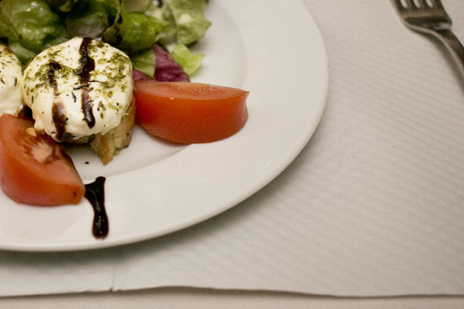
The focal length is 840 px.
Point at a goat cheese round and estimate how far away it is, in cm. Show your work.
Pixel: (78, 89)
Edges: (27, 105), (131, 69)
Apparent span = sqrt((131 - 27)**2 + (105 - 69)**2) = 110 px
Physical span ~ 5.3 cm
Distance from the camera = focal length * physical span / apparent span = 840 * 5.3 / 110 = 40.5 cm
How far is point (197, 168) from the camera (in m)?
0.385
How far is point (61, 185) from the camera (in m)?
0.366
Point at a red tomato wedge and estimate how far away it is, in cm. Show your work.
Pixel: (189, 111)
Edges: (137, 105), (246, 115)
Apparent span = sqrt((246 - 137)**2 + (115 - 105)**2) = 109 px
Physical span ~ 5.3 cm
Distance from the camera = focal length * physical span / apparent span = 840 * 5.3 / 109 = 40.8 cm
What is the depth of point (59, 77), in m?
0.409
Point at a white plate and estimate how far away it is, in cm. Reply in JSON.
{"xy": [136, 174], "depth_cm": 38.3}
